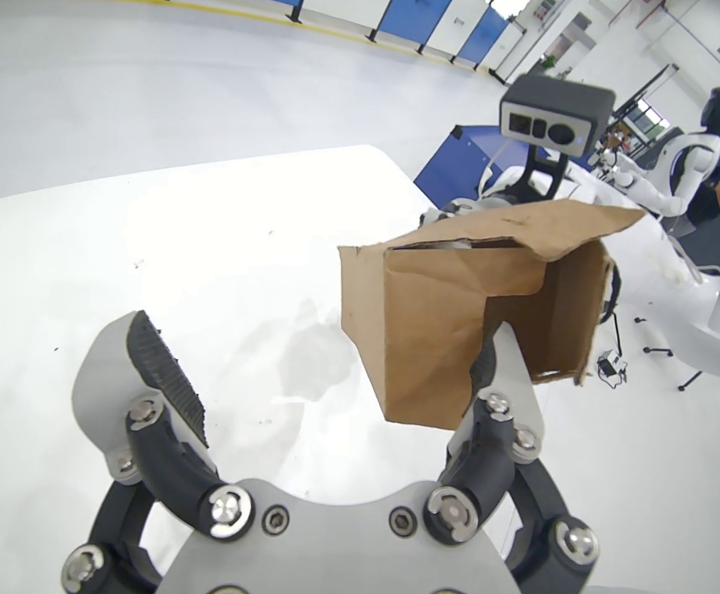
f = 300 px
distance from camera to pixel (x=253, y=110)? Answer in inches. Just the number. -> 71.1
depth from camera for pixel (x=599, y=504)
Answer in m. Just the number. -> 1.536
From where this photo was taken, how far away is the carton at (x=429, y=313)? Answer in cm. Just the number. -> 12.7
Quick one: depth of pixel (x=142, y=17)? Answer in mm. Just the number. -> 1796
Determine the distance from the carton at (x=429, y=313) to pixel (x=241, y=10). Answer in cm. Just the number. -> 370.1
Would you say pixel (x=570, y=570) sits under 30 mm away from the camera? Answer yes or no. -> No.
